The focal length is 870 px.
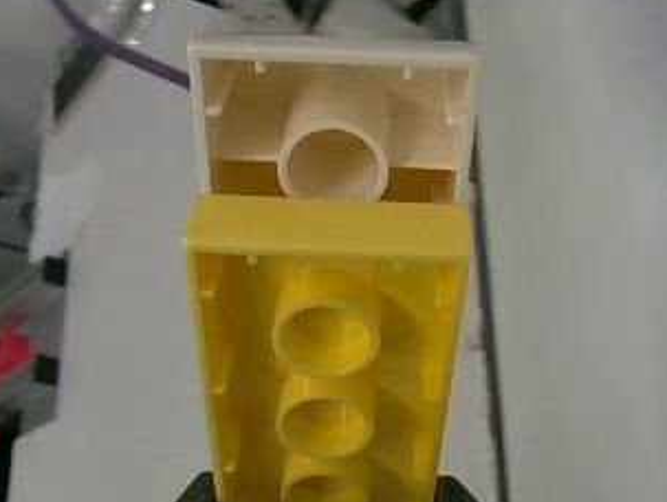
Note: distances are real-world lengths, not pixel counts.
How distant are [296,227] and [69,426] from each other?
0.755 meters

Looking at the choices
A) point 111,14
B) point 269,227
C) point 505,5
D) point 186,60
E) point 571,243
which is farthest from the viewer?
point 111,14

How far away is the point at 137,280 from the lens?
0.775 metres

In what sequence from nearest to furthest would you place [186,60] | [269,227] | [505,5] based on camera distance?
[269,227], [505,5], [186,60]

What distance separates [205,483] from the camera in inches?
5.25

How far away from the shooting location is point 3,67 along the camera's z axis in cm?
118.5

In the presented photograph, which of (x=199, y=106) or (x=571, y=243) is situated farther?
(x=571, y=243)

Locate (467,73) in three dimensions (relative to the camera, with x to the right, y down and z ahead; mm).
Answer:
(15, -19, 98)

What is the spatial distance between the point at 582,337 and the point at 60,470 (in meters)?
0.547

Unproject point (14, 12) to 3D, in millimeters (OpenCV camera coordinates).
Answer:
(-391, -289, 1109)

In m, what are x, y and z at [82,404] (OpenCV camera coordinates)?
(-0.231, 0.141, 0.787)

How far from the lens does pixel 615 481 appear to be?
0.380 metres

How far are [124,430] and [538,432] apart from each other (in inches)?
16.17

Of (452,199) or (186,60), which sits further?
(186,60)

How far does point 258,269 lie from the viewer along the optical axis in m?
0.102

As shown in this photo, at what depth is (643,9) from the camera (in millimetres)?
456

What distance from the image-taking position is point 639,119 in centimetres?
43.6

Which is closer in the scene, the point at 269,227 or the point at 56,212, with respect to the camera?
the point at 269,227

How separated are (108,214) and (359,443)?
780 mm

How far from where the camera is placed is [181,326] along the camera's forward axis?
0.695 m

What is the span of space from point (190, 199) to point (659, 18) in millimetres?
419

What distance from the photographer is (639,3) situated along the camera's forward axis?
1.507 ft

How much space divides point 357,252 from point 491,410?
368 mm
